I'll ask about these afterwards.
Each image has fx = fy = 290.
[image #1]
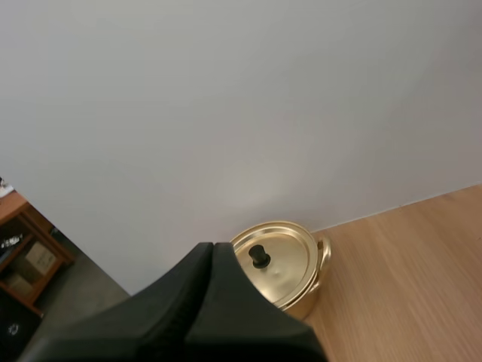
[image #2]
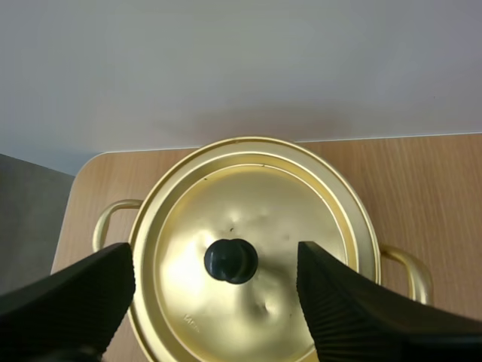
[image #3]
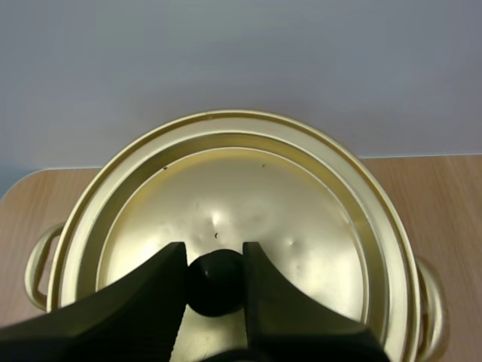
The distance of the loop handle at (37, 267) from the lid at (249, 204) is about thirteen centimetres.
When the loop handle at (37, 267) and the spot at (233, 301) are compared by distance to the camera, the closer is the spot at (233, 301).
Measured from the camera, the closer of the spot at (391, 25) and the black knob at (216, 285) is the black knob at (216, 285).
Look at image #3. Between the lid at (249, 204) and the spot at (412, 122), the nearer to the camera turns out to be the lid at (249, 204).
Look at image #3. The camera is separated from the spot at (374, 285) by thirteen centimetres.
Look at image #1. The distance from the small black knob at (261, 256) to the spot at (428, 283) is twenty-three centimetres.
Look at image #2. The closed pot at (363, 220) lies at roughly seventeen centimetres from the camera.
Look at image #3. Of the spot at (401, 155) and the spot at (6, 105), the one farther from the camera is the spot at (401, 155).
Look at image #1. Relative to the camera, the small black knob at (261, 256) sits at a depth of forty-two centimetres.
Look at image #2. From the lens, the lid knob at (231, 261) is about seventeen centimetres away.
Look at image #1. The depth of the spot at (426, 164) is forty-six centimetres.
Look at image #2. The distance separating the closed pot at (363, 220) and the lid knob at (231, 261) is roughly eight centimetres.
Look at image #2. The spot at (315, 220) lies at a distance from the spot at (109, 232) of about twenty-four centimetres.
